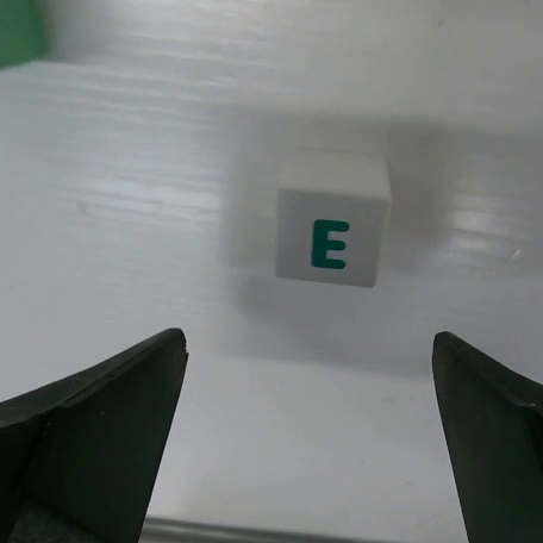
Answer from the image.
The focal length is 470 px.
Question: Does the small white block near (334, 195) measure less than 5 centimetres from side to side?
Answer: yes

